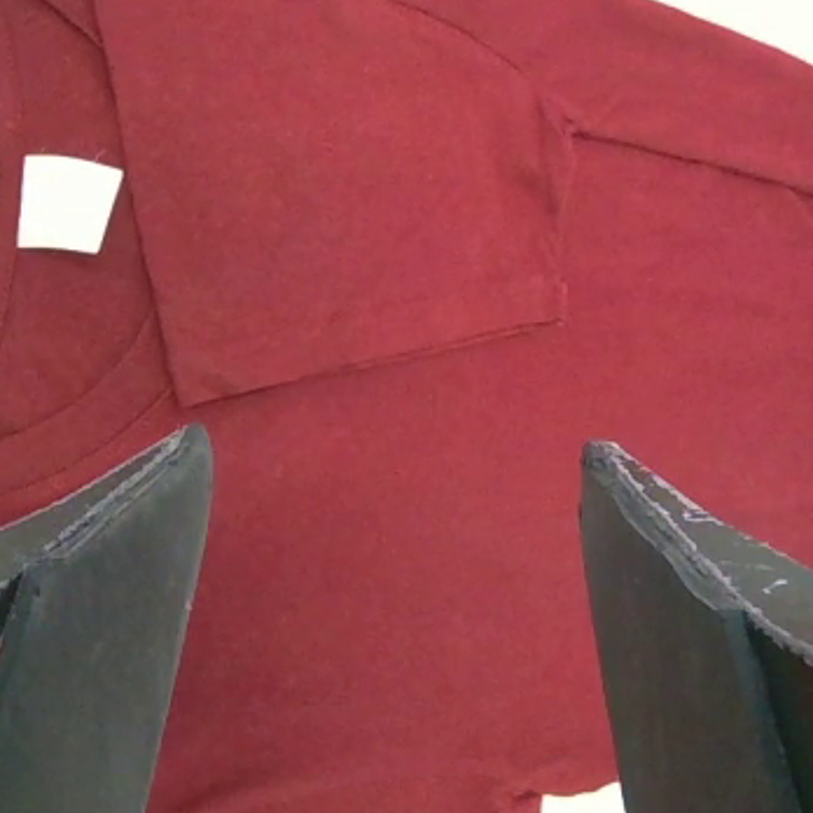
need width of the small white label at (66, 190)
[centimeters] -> 2.8 centimeters
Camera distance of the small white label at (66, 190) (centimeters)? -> 30.3 centimeters
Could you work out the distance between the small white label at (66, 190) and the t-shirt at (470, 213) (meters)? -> 0.169 meters
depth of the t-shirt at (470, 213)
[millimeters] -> 399 millimeters
